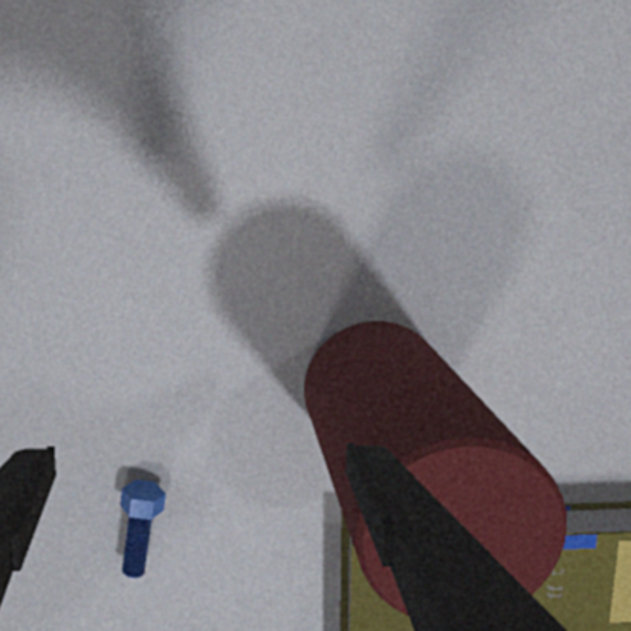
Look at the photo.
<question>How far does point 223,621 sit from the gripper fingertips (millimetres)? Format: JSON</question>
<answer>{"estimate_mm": 104}</answer>
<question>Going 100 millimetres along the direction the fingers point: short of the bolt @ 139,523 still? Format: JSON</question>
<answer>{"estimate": false}</answer>
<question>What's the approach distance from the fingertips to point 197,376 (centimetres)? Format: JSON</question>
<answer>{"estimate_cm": 6.6}</answer>
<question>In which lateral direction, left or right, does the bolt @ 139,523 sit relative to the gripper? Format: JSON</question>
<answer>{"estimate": "left"}</answer>
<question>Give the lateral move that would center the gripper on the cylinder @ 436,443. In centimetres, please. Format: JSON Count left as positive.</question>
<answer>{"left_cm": -3.6}</answer>
